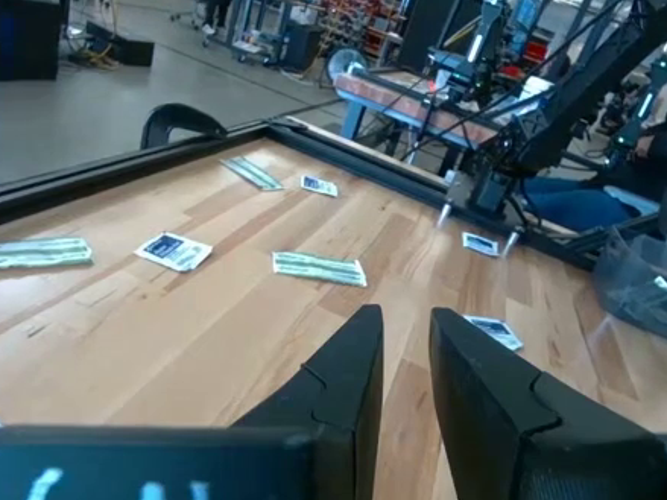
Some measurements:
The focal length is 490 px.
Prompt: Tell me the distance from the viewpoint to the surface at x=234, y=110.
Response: 3.86 m

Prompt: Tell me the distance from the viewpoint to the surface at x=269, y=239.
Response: 0.50 m

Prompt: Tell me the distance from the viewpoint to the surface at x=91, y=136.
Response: 3.08 m

